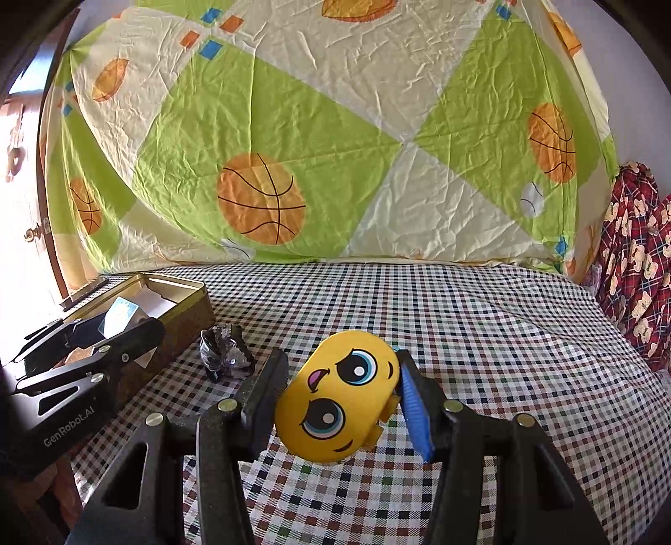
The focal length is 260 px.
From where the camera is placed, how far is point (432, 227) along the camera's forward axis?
394mm

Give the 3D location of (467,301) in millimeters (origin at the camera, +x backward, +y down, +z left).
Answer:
(-320, 18, -176)

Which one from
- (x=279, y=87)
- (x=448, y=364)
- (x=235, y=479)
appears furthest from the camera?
(x=279, y=87)

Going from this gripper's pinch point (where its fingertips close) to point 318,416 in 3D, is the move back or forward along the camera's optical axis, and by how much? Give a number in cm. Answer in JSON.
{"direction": "back", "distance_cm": 4.1}

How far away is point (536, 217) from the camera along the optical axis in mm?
360

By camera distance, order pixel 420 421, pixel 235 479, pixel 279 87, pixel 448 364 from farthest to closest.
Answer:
pixel 279 87 > pixel 448 364 > pixel 420 421 > pixel 235 479

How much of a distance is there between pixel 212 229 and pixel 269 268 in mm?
130

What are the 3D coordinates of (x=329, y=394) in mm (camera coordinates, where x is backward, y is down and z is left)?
(-95, 41, 3)

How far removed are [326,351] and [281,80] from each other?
409mm

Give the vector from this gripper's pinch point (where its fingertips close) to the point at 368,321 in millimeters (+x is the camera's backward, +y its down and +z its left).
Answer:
(-167, 2, -34)

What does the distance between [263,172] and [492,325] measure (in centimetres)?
39.6

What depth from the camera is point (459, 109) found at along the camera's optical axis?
303 mm

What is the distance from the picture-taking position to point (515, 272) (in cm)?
37.8

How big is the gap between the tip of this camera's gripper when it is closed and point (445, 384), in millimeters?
128

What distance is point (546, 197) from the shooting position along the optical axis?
34.0cm

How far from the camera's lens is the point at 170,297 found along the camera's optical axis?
34.2 centimetres

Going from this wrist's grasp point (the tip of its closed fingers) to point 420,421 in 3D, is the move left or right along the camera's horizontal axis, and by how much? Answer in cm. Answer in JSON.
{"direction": "right", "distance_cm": 2.6}

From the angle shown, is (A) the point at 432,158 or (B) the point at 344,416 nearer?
(B) the point at 344,416

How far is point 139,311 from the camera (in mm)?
126

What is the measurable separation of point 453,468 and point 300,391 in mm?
65

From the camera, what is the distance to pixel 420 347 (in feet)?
0.822

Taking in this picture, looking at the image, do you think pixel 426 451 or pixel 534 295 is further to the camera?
pixel 534 295

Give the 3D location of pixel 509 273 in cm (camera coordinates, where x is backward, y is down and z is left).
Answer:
(-37.9, -2.7, -29.9)

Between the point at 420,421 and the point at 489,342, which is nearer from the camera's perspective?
the point at 420,421

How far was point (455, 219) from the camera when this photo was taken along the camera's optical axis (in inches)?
15.10

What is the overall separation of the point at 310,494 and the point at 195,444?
0.347 ft

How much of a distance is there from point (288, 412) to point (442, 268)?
382 millimetres
